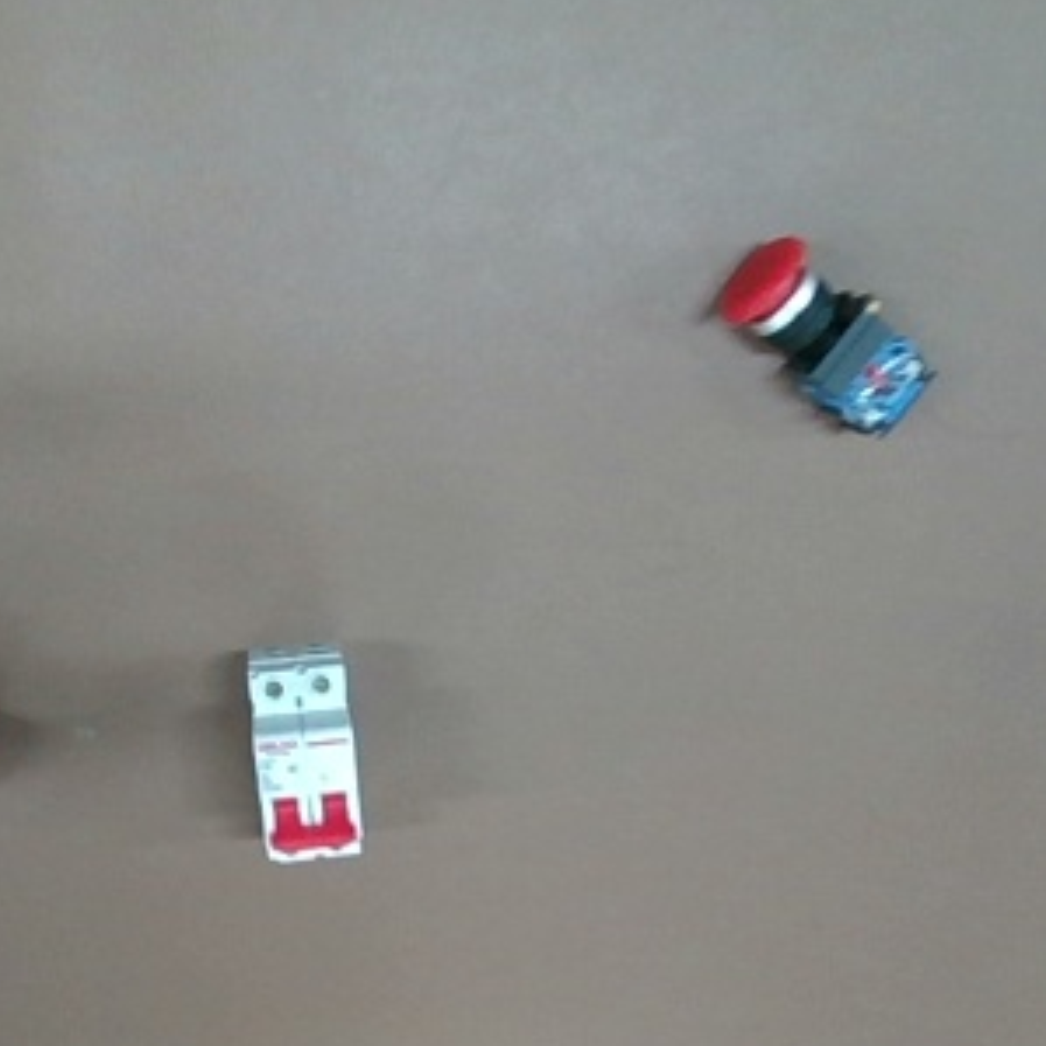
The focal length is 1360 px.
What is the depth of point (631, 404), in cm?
52.3
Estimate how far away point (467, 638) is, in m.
0.546
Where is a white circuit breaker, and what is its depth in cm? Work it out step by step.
Location: (299, 683)
Edge pixels: (296, 649), (314, 859)
Apparent span = √((314 − 296)² + (859 − 649)²) = 211 px
Actual span ≈ 7.8 cm
Depth = focal length × actual span ÷ apparent span = 1360 × 7.8 ÷ 211 = 50.3 cm
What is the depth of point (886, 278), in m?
0.519
